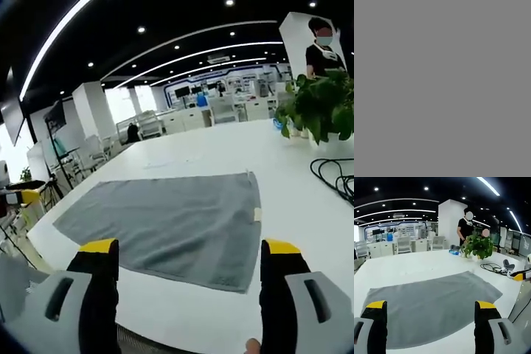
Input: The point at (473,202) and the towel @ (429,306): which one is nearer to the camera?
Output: The towel @ (429,306).
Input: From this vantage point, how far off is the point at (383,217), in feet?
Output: 14.5 feet.
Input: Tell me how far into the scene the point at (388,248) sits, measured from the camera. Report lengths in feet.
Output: 7.3 feet.
